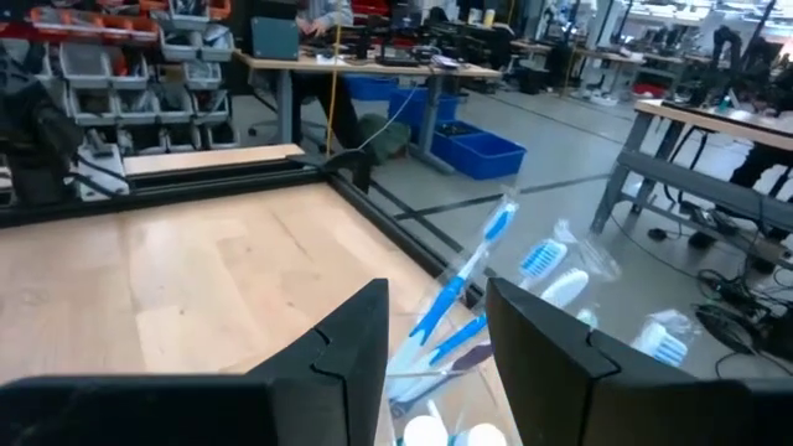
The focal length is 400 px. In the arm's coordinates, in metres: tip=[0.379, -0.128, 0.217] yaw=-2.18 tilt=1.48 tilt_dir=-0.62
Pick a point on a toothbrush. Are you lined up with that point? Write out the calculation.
Toothbrush: pixel (497, 227)
Going straight down, the gripper lands: below the image
Gap right in the image ≈ 0.060 m
Gap up in the image ≈ 0.148 m
Image right, in the arm's axes = (cos(yaw), sin(yaw)) = (cos(-2.18), sin(-2.18)) = (-0.572, -0.820)
Image up, in the arm's axes = (-sin(yaw), cos(yaw)) = (0.820, -0.572)
Move = gap right * image right + gap up * image up = 0.060 * (-0.572, -0.820) + 0.148 * (0.820, -0.572) = (0.087, -0.134) m
Goal = tip + move = (0.379, -0.128) + (0.087, -0.134) = (0.466, -0.262) m
Distance to move = sqrt(0.087^2 + (-0.134)^2) = 0.160 m
Lined up (within 0.02 m)? 0.160 >= 0.02, so no
